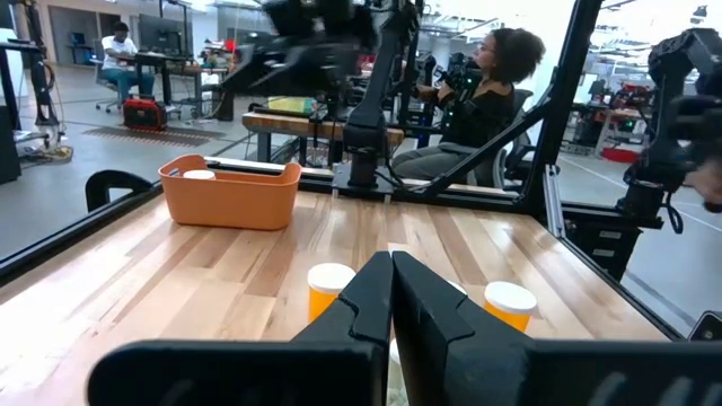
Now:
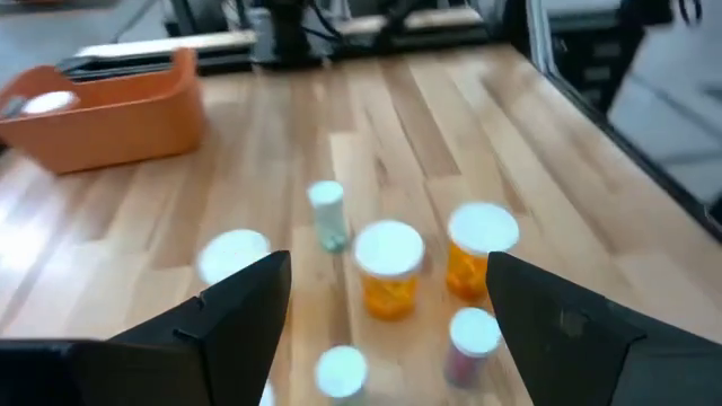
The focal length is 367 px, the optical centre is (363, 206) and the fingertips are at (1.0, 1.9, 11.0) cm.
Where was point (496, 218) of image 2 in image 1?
[522, 292]
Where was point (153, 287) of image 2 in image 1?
[246, 304]
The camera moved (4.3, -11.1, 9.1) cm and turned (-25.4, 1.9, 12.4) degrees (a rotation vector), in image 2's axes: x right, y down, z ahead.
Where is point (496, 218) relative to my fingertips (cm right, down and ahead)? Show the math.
Match in image 1: (522, 292)
Lens distortion: small
Corrected for the turn = (522, 292) rotated by (25.4, -1.9, -12.4) degrees = (507, 92)
Disparity in y = 92 − 218 = -126 px
Pixels from centre = 92 − 206 = -114 px
Depth = (focal length × move down − pixels from centre × move ahead) ÷ disparity = (367 × (-11.1) − (-114) × 9.1) ÷ (-126) = (-4073.7 − (-1037.4)) ÷ (-126) = -3036.3 ÷ (-126) = 24.1 cm
Right of the camera = (x − centre x) × depth ÷ focal length = (496 − 363) × 24.1 ÷ 367 = 8.7 cm
Down from the camera = (y − centre y) × depth ÷ focal length = (218 − 206) × 24.1 ÷ 367 = 0.8 cm
Offset = (right, down, depth) − fingertips = (8.7, 0.8, 24.1) − (1.0, 1.9, 11.0) = (7.7, -1.1, 13.1) cm
Would the fingertips close on that exact spot? no
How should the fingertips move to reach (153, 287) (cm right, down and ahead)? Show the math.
Match in image 1: (246, 304)
Lens distortion: small
Corrected for the turn = (246, 304) rotated by (25.4, -1.9, -12.4) degrees = (242, 164)
Disparity in y = 164 − 287 = -123 px
Pixels from centre = 164 − 206 = -42 px
Depth = (focal length × move down − pixels from centre × move ahead) ÷ disparity = (367 × (-11.1) − (-42) × 9.1) ÷ (-123) = (-4073.7 − (-382.2)) ÷ (-123) = -3691.5 ÷ (-123) = 30.0 cm
Right of the camera ≈ -17.3 cm
Down from the camera ≈ 6.7 cm
Offset = (right, down, depth) − fingertips = (-17.3, 6.7, 30.0) − (1.0, 1.9, 11.0) = (-18.3, 4.8, 19.0) cm
Would the fingertips close on that exact spot? no
